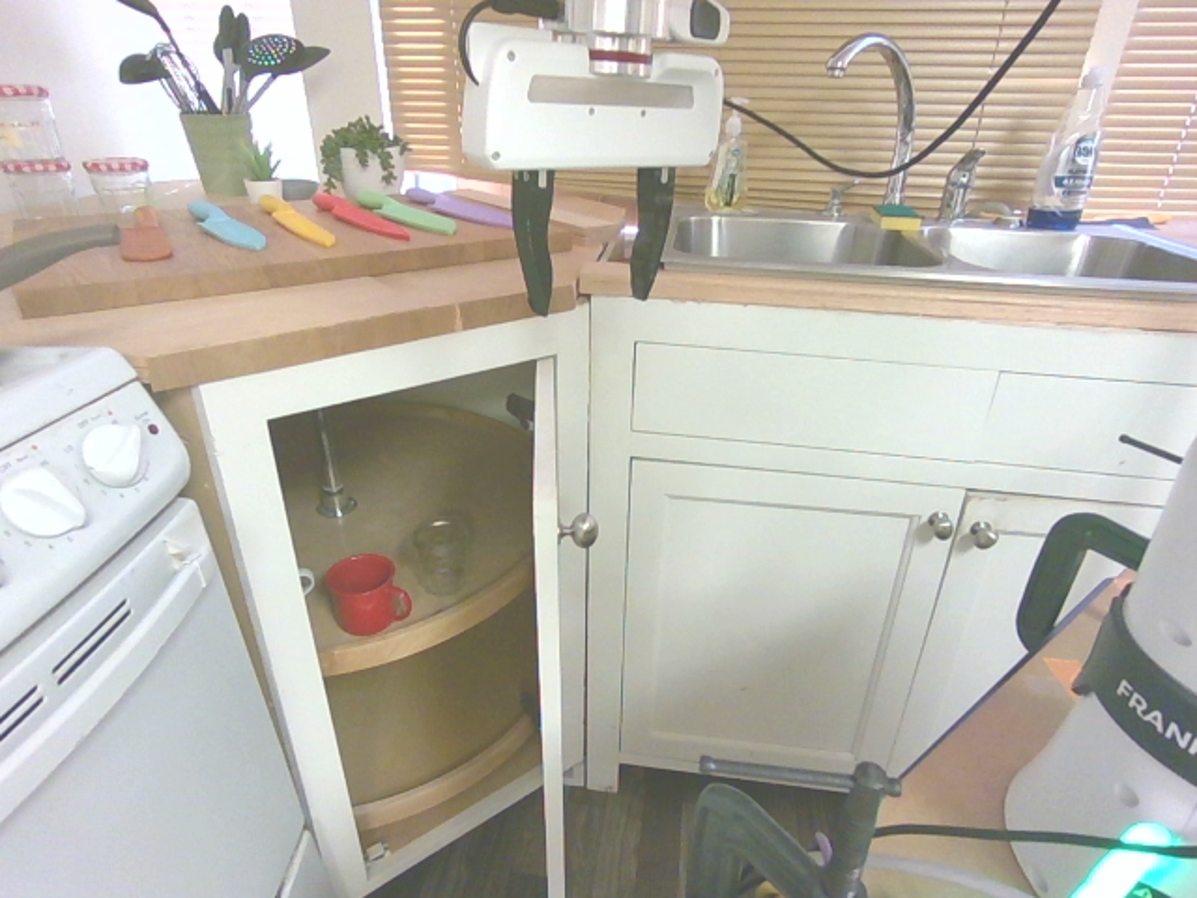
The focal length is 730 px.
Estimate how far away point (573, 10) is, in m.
0.438
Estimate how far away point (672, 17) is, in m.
0.457
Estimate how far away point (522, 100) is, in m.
0.442
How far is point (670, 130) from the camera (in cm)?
51.6
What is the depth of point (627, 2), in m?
0.433
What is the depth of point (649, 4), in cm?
44.0
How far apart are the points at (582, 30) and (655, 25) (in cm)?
4.6
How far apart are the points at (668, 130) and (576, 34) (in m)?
0.099
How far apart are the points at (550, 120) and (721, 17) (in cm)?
14.2
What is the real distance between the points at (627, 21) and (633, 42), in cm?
2.2
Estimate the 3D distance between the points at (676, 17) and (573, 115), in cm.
8.7
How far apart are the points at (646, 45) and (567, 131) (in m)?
0.074
